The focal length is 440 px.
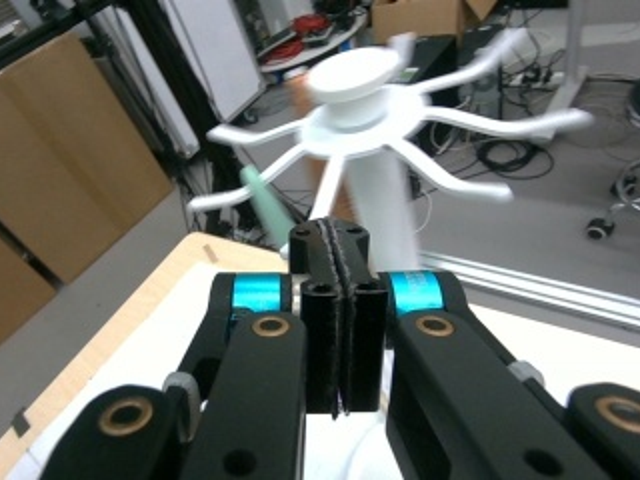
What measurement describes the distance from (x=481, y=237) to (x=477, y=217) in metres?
0.095

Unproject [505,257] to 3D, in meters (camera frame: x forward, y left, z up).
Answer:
(1.371, -0.556, -0.052)

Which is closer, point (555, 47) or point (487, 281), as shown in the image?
point (487, 281)

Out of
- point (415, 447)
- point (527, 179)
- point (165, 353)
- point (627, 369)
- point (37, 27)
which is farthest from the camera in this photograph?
point (527, 179)

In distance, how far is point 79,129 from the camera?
6.030 ft

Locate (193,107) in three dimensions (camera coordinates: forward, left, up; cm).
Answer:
(144.9, 43.5, 45.4)

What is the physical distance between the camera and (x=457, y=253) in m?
1.431

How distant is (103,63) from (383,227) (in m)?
2.261

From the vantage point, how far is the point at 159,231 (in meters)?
2.067

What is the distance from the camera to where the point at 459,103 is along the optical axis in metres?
1.733

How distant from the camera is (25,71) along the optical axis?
1.626m

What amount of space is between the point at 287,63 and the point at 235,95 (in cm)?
46.6

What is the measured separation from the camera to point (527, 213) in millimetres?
1467

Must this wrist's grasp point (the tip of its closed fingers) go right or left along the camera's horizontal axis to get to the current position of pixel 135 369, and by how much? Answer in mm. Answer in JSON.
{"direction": "left", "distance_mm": 281}

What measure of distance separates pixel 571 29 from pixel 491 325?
1586mm

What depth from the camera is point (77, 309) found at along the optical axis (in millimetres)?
1810

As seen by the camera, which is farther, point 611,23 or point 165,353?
point 611,23

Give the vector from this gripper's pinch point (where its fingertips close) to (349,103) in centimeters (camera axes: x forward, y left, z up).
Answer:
(1.0, -1.0, 4.5)

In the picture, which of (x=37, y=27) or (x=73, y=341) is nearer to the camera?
(x=37, y=27)

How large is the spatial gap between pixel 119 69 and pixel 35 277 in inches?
44.32

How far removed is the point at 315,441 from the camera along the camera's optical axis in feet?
1.604

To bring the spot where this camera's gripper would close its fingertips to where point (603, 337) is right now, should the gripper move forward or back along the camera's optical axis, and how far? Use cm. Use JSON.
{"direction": "forward", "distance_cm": 101.5}

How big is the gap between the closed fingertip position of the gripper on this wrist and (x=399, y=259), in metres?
0.064

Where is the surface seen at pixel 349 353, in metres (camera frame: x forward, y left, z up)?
(0.081, -0.005, -0.021)

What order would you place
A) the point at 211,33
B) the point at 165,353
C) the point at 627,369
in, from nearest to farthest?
the point at 627,369 → the point at 165,353 → the point at 211,33

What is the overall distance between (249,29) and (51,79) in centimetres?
140.6

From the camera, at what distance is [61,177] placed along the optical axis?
182.2 cm
